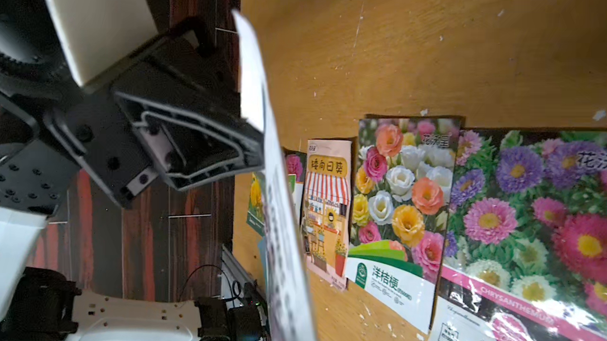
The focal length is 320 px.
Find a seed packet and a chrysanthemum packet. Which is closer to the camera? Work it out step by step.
Seed packet: pixel (407, 148), depth ≈ 29.9 cm
Chrysanthemum packet: pixel (558, 199), depth ≈ 19.3 cm
Comparison: 19.3 < 29.9
Closer: chrysanthemum packet
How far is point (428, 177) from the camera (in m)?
0.277
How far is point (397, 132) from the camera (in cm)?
31.0
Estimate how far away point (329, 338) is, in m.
0.420
